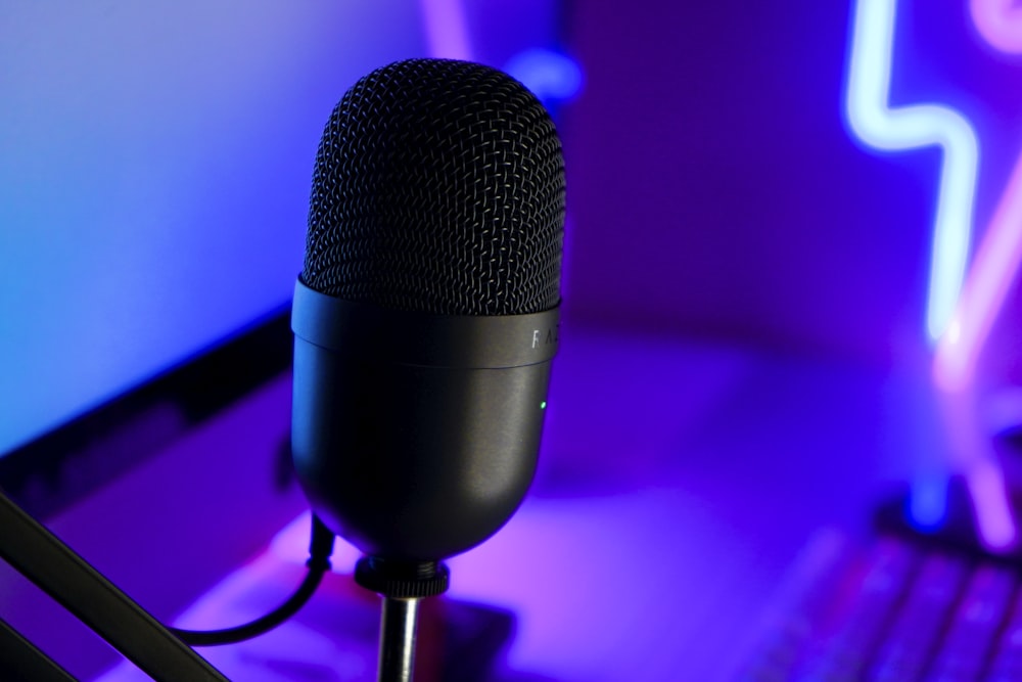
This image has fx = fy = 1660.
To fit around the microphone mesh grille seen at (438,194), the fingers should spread 5 centimetres.
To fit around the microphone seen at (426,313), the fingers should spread 5 centimetres.
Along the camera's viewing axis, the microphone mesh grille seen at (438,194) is 33 centimetres out.
